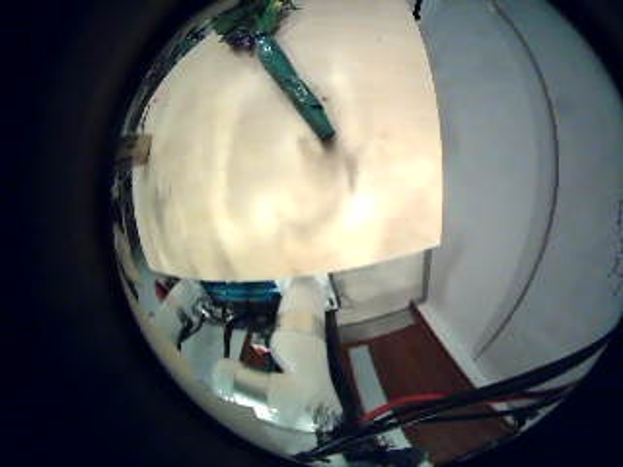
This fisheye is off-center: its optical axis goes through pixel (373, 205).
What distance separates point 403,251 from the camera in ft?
1.100

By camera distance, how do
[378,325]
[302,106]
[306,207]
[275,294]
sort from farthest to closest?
[378,325]
[275,294]
[306,207]
[302,106]

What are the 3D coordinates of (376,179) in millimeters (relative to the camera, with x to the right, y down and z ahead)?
(3, -49, 277)

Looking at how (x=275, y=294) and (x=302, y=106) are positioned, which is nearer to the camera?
(x=302, y=106)

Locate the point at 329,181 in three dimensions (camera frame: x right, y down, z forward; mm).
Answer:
(-81, -42, 253)

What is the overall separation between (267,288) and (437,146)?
0.572 m

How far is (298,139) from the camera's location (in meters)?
0.226

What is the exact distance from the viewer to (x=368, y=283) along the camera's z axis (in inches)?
43.89

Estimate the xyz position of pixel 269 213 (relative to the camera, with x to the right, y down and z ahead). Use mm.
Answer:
(-193, 14, 231)

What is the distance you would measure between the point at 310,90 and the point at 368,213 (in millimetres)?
249

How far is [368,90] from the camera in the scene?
23.2 centimetres

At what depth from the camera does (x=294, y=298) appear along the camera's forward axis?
243 millimetres

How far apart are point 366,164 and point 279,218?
0.191 m

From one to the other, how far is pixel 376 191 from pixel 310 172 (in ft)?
0.419

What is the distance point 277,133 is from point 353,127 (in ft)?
0.448

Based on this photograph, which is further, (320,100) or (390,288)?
(390,288)

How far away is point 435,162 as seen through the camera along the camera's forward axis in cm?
30.8

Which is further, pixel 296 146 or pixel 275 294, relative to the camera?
pixel 275 294

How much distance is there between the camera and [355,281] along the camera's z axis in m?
1.081

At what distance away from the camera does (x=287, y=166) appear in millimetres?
229

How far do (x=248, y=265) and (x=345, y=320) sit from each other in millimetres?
1320

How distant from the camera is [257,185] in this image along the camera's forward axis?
0.708 feet

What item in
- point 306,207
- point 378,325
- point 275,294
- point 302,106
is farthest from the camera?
point 378,325
